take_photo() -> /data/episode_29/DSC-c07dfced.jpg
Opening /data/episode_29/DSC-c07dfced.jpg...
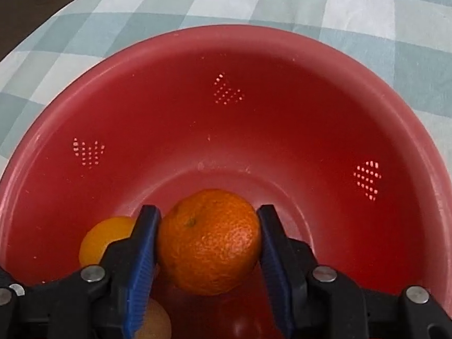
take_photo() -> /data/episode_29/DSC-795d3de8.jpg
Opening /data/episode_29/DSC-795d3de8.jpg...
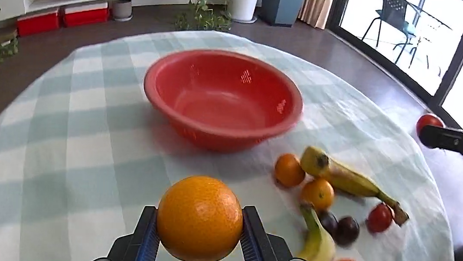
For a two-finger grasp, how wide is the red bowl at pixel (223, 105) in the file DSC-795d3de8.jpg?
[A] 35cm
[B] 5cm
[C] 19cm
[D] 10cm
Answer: [C] 19cm
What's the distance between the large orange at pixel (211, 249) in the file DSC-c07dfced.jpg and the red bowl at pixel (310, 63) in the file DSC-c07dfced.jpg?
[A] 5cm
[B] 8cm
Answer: [B] 8cm
